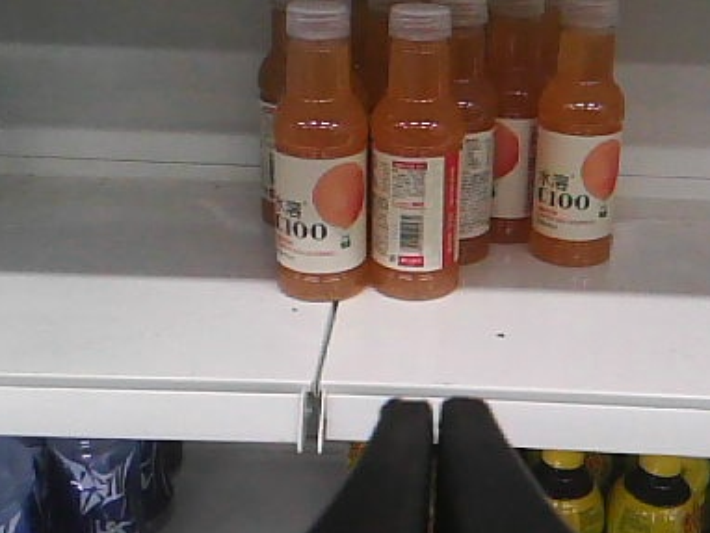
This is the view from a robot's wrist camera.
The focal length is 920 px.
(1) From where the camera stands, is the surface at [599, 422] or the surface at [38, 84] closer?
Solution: the surface at [599, 422]
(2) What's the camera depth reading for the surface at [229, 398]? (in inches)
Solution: about 21.5 inches
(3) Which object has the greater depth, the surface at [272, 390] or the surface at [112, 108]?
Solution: the surface at [112, 108]
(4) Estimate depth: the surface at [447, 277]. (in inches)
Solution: about 25.3 inches
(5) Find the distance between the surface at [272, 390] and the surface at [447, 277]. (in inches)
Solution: about 6.3 inches
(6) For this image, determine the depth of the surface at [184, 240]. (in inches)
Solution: about 29.1 inches
